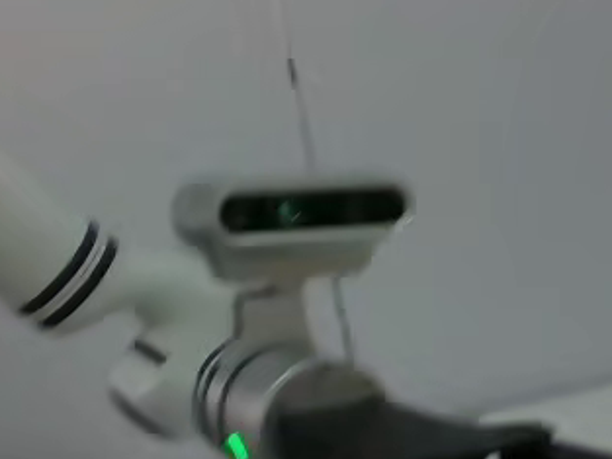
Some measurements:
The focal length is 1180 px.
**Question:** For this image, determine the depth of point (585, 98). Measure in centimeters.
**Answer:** I'd estimate 91.7 cm.

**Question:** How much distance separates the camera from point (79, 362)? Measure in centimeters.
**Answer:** I'd estimate 89.2 cm.

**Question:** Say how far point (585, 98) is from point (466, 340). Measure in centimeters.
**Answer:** It's about 21.1 cm.

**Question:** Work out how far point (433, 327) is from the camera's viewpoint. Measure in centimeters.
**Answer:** Maybe 92.3 cm.

